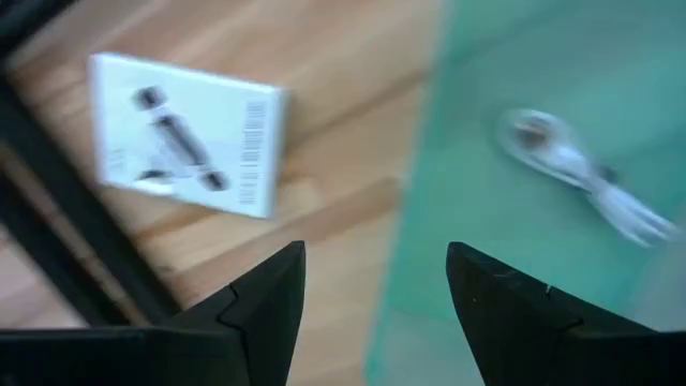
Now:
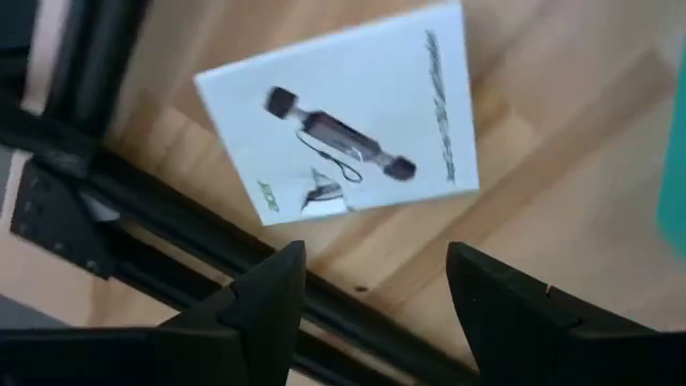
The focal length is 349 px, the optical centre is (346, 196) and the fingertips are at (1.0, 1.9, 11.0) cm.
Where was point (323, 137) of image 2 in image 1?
[164, 137]
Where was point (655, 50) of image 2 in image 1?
[394, 178]
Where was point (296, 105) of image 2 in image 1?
[159, 106]
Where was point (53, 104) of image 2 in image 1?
out of view
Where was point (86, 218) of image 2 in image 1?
out of view
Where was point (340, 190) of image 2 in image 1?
[170, 179]
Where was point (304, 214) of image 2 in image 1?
[134, 186]
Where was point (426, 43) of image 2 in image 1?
[246, 107]
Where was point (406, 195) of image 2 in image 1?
[214, 203]
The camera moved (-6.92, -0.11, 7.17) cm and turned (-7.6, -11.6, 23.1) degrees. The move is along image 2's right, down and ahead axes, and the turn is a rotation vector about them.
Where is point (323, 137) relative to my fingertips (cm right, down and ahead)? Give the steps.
Match in image 1: (164, 137)
Lens distortion: small
Corrected for the turn = (164, 137) rotated by (7.6, 11.6, -23.1) degrees = (226, 155)
Shift in x = 226 - 323 = -97 px
Pixels from centre = 226 - 346 = -120 px
Depth = (focal length * move right - pixels from centre * move ahead) / shift = (349 * (-6.92) - (-120) * 7.17) / (-97) = (-2415.08 - (-860.4)) / (-97) = -1554.68 / (-97) = 16.0 cm
Right of the camera = (x - centre x) * depth / focal length = (323 - 346) * 16.0 / 349 = -1.1 cm
Down from the camera = (y - centre y) * depth / focal length = (137 - 196) * 16.0 / 349 = -2.7 cm
Offset = (right, down, depth) - fingertips = (-1.1, -2.7, 16.0) - (1.0, 1.9, 11.0) = (-2.1, -4.6, 5.0) cm
Between the fingers? no
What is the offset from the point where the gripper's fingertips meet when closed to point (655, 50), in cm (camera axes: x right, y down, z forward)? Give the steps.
Match in image 1: (394, 178)
Lens distortion: small
Corrected for the turn = (394, 178) rotated by (7.6, 11.6, -23.1) degrees = (447, 97)
Shift in x = 447 - 655 = -208 px
Pixels from centre = 447 - 346 = 101 px
Depth = (focal length * move right - pixels from centre * move ahead) / shift = (349 * (-6.92) - 101 * 7.17) / (-208) = (-2415.08 - 724.17) / (-208) = -3139.25 / (-208) = 15.1 cm
Right of the camera ~ 13.6 cm
Down from the camera ~ -6.4 cm
Offset = (right, down, depth) - fingertips = (13.6, -6.4, 15.1) - (1.0, 1.9, 11.0) = (12.6, -8.3, 4.1) cm
Between the fingers? no
